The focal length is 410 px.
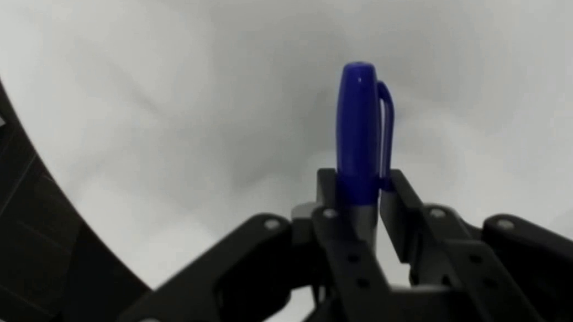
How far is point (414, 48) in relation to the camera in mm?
218

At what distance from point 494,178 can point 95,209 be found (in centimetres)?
25.6

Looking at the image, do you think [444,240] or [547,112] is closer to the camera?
[444,240]

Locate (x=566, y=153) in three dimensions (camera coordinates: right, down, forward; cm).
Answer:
(16.2, -0.4, 23.5)

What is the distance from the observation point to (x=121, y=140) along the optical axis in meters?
0.251

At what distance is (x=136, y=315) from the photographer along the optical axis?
8.6cm

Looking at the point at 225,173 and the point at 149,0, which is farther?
the point at 225,173

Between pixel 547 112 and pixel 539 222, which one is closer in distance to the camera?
pixel 547 112

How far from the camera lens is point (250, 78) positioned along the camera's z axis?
230 millimetres

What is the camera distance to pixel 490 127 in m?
0.233

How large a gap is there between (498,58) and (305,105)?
10.7cm

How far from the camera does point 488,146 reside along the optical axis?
0.237 metres

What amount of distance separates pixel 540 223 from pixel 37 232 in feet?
4.070

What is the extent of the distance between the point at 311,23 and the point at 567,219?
0.646 feet

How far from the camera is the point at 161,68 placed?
0.231 meters

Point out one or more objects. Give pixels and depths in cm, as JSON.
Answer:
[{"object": "slender blue-and-grey plastic-looking pen", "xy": [357, 131], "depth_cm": 15.3}]

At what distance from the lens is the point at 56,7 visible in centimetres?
22.0

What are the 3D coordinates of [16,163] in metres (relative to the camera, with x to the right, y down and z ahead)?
(-0.699, 0.005, 1.050)
